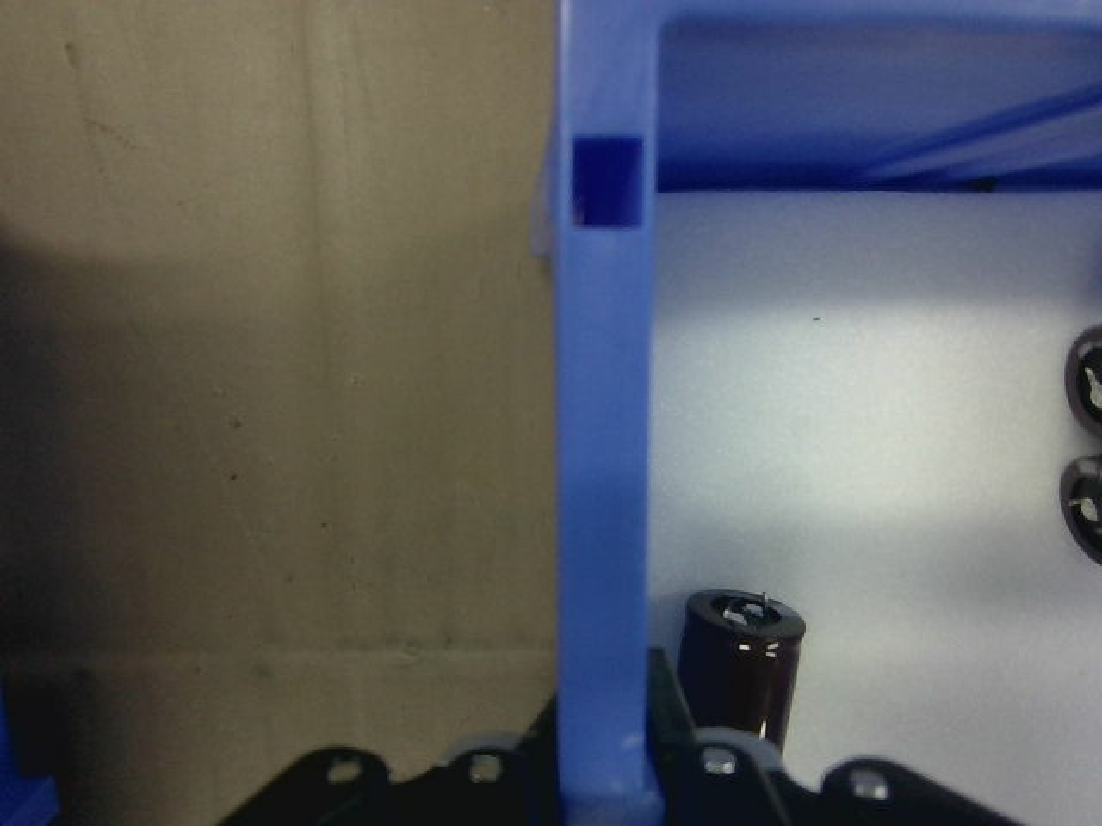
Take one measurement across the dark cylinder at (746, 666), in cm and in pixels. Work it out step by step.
Actual size ≈ 2.7 cm
Opposite edges: (681, 654), (796, 675)
Size in pixels = √((796 − 681)² + (675 − 654)²) = 117 px
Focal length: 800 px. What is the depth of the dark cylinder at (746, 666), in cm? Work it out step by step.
Distance from the camera = focal length × actual size ÷ size in pixels = 800 × 2.7 ÷ 117 = 18.5 cm
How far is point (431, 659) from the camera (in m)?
0.26
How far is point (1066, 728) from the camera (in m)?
0.23
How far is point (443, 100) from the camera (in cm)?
22.7
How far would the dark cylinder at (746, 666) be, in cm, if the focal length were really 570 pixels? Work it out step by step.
Distance from the camera = focal length × actual size ÷ size in pixels = 570 × 2.7 ÷ 117 = 13.2 cm
